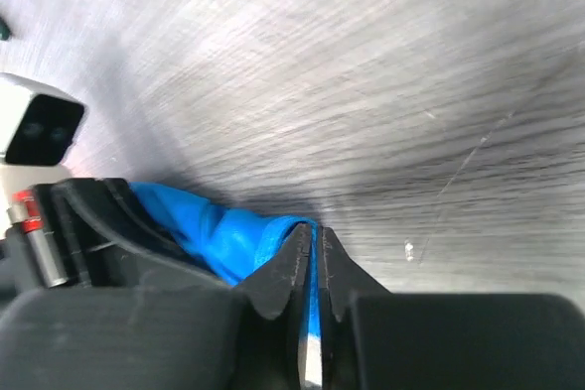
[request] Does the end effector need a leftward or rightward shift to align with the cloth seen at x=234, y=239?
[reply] left
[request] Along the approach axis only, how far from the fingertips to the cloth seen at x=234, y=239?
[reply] 1.2 cm
